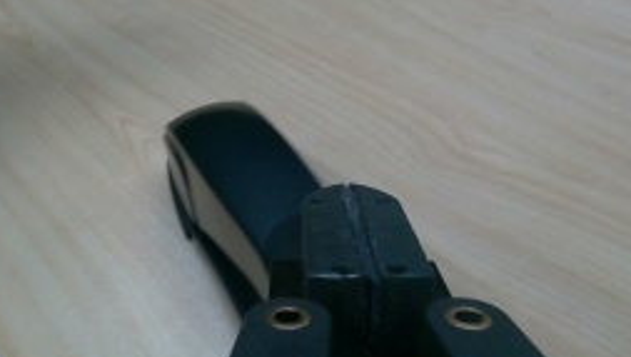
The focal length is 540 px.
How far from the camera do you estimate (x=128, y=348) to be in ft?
0.763

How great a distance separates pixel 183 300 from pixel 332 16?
26.2 centimetres

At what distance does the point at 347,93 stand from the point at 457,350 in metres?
0.298

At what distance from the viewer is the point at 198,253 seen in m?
0.267

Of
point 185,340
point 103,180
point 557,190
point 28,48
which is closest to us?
point 185,340

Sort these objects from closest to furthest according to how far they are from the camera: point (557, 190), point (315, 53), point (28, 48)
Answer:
point (557, 190)
point (315, 53)
point (28, 48)

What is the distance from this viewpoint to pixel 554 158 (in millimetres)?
301

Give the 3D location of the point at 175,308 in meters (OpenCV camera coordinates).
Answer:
(-0.064, 0.060, 0.246)

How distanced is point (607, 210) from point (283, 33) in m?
0.250

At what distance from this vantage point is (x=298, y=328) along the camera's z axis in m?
0.067

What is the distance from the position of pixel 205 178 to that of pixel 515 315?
144 millimetres

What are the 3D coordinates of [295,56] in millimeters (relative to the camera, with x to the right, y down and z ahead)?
(-14, -86, 386)

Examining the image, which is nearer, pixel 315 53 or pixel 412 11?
pixel 315 53

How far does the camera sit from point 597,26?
39.1 centimetres

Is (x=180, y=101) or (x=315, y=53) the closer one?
(x=180, y=101)

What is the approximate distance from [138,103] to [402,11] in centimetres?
21.0

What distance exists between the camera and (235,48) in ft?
1.305

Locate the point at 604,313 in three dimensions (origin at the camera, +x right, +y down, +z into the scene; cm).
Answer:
(12.4, 5.8, 23.3)

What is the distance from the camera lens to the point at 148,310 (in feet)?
0.806

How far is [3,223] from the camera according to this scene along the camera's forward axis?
0.289 meters

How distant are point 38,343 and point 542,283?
0.228 m

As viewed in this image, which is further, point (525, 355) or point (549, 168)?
point (549, 168)

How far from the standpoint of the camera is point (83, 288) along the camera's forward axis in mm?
256
